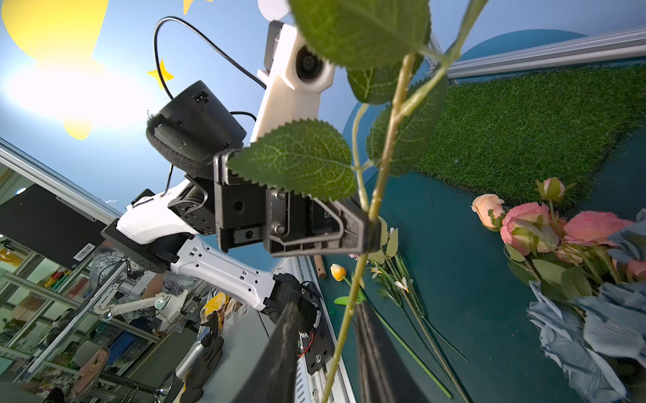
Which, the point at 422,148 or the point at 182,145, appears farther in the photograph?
the point at 182,145

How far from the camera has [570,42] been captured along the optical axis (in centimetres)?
44.0

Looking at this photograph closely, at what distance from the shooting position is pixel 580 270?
23.6 centimetres

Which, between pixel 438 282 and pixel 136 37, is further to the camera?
pixel 136 37

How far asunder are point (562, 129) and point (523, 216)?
0.766 ft

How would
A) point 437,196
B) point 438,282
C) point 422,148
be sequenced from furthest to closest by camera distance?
point 437,196, point 438,282, point 422,148

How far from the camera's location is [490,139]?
0.51 metres

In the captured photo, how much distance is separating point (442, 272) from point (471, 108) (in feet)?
1.50

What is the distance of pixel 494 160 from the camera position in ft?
1.56

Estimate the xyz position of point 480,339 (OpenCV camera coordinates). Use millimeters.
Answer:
(223, 198, 320)

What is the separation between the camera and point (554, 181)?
1.083 feet

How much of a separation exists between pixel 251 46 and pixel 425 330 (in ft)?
2.41

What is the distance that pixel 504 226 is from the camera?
1.115 ft

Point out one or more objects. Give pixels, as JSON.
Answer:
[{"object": "grey-blue roses", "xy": [594, 331]}]

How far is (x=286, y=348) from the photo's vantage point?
7.9 centimetres

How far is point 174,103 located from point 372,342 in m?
0.20

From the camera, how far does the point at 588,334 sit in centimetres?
20.4

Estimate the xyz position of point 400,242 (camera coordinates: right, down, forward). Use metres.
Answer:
(0.179, 0.113, 0.522)
